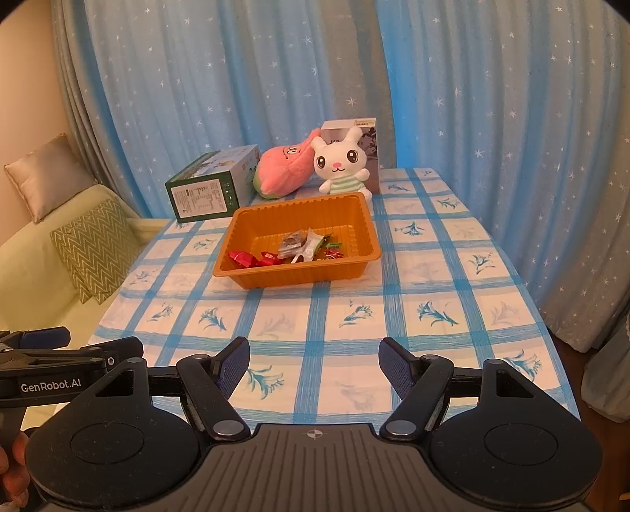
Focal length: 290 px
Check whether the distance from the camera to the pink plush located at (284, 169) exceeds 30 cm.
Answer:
Yep.
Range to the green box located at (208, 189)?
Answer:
About 697 mm.
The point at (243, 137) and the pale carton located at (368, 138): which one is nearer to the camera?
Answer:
The pale carton located at (368, 138).
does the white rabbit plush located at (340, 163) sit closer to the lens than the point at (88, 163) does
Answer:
Yep.
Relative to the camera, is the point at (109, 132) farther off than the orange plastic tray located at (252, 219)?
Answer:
Yep.
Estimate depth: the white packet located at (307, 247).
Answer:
About 537 mm.
